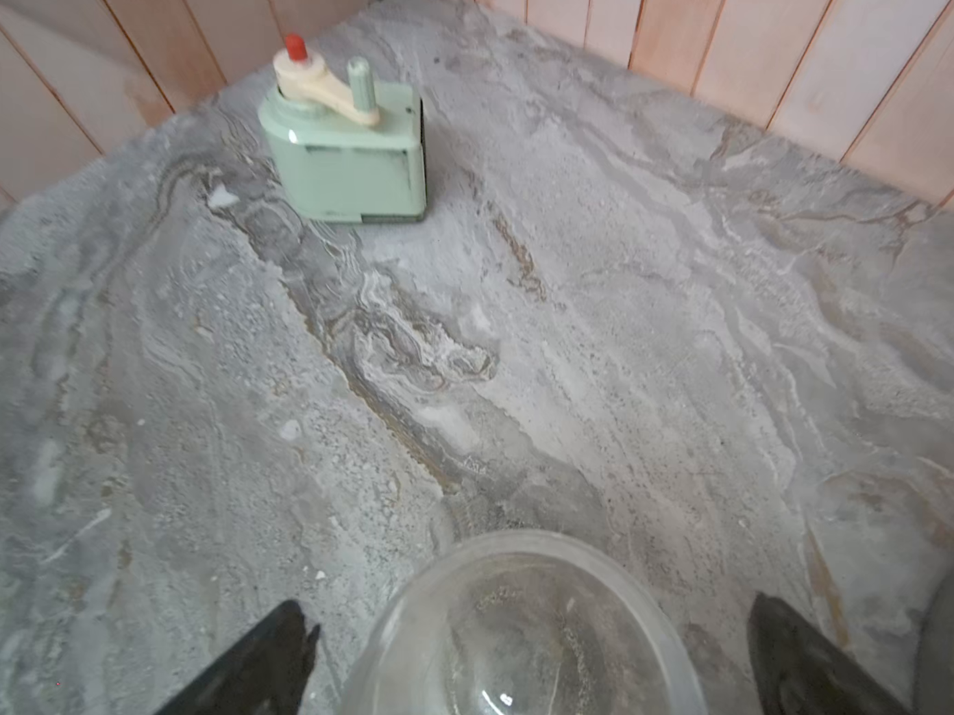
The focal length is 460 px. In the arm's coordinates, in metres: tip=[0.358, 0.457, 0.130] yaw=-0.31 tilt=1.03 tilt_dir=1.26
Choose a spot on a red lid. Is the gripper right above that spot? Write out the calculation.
Red lid: at (294, 47)
Going straight down, the gripper lands at: (534, 654)
Error right in the picture ≈ -0.123 m
Error up in the picture ≈ 0.240 m
Picture right, in the arm's axes = (cos(yaw), sin(yaw)) = (cos(-0.31), sin(-0.31)) = (0.952, -0.305)
Picture up, in the arm's axes = (-sin(yaw), cos(yaw)) = (0.305, 0.952)
Move = error right × picture right + error up × picture up = -0.123 × (0.952, -0.305) + 0.240 × (0.305, 0.952) = (-0.044, 0.266) m
Goal = tip + move = (0.358, 0.457) + (-0.044, 0.266) = (0.314, 0.723) m
Distance to move = √((-0.044)² + 0.266²) = 0.270 m
Lined up (within 0.02 m)? 0.270 ≥ 0.02, so no
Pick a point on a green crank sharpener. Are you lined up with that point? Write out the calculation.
Green crank sharpener: at (344, 133)
Going straight down, the gripper lands at: (534, 654)
Error right in the picture ≈ -0.104 m
Error up in the picture ≈ 0.220 m
Picture right, in the arm's axes = (cos(yaw), sin(yaw)) = (cos(-0.31), sin(-0.31)) = (0.952, -0.305)
Picture up, in the arm's axes = (-sin(yaw), cos(yaw)) = (0.305, 0.952)
Move = error right × picture right + error up × picture up = -0.104 × (0.952, -0.305) + 0.220 × (0.305, 0.952) = (-0.032, 0.241) m
Goal = tip + move = (0.358, 0.457) + (-0.032, 0.241) = (0.326, 0.698) m
Distance to move = √((-0.032)² + 0.241²) = 0.243 m
Lined up (within 0.02 m)? 0.243 ≥ 0.02, so no
